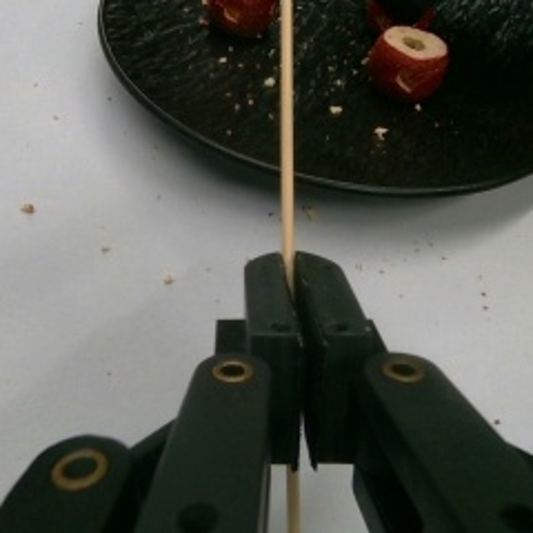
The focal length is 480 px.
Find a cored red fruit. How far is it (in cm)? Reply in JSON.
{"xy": [409, 56], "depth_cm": 18.4}
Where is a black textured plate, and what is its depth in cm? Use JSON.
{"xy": [465, 143], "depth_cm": 18.1}
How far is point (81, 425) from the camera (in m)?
0.126
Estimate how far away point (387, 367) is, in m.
0.071
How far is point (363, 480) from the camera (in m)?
0.073
